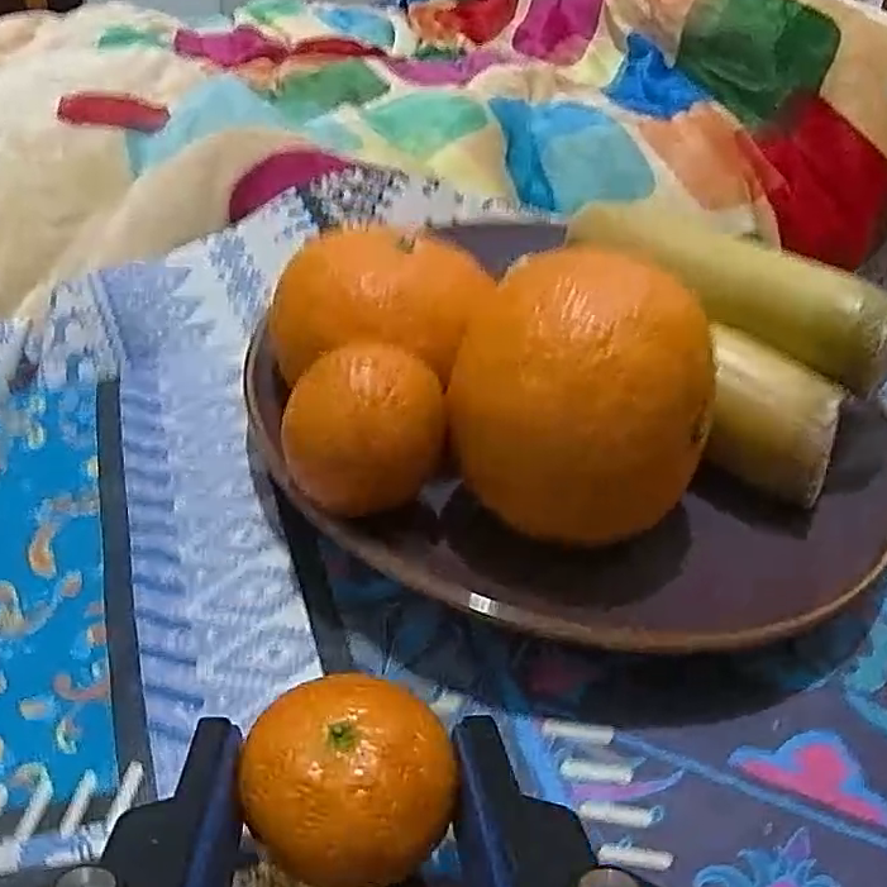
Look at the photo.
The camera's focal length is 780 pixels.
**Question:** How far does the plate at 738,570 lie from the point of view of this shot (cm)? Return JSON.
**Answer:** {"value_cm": 17.4}

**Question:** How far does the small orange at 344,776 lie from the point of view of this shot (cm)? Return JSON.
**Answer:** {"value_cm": 10.3}

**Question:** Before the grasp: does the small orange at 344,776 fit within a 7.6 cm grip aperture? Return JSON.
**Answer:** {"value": true}

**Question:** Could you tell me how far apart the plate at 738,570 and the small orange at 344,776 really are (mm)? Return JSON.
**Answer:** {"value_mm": 122}

